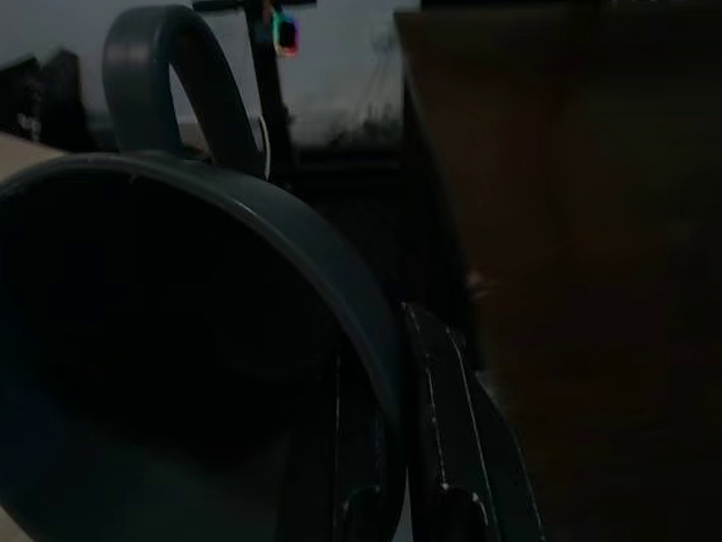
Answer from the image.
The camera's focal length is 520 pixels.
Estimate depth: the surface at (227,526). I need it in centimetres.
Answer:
11.7 centimetres from the camera.
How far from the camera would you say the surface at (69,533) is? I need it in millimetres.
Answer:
About 100 millimetres from the camera.
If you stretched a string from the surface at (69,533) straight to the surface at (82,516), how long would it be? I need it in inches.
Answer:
The distance is about 0.2 inches.
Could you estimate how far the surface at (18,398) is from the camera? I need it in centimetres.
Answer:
About 10.4 centimetres.
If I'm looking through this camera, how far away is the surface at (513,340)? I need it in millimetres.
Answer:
Somewhere near 275 millimetres.
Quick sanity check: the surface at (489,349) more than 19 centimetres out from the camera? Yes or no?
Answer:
yes
